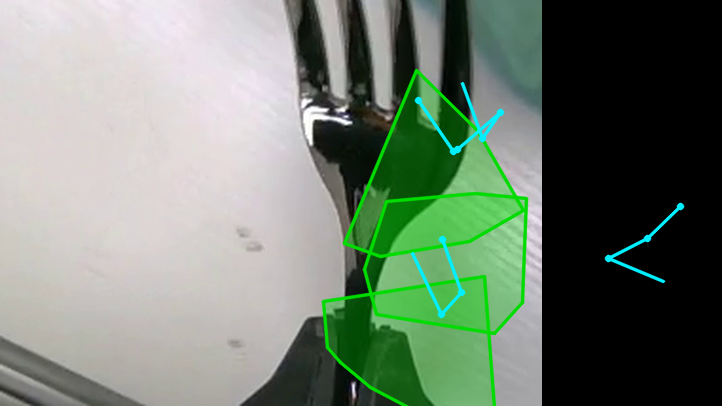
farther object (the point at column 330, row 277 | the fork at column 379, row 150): The point at column 330, row 277
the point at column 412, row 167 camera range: 12.8 cm
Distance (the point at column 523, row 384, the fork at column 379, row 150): 12.9 cm
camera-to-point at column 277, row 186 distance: 20.4 cm
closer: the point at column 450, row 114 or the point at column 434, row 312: The point at column 450, row 114
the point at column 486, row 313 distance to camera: 21.1 cm
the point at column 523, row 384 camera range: 22.2 cm
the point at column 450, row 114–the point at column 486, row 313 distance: 10.2 cm
